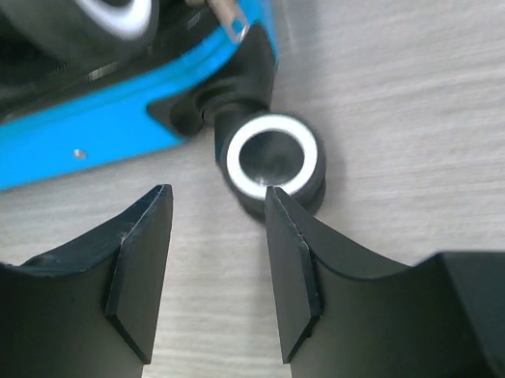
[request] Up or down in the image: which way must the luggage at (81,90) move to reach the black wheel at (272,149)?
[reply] Down
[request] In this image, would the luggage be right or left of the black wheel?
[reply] Left
